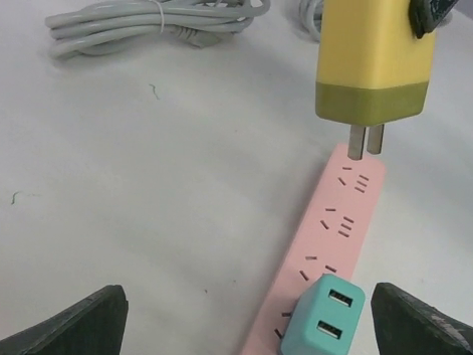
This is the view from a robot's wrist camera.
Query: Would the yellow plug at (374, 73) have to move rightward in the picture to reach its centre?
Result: no
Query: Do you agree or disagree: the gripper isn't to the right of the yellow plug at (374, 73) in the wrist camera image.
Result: agree
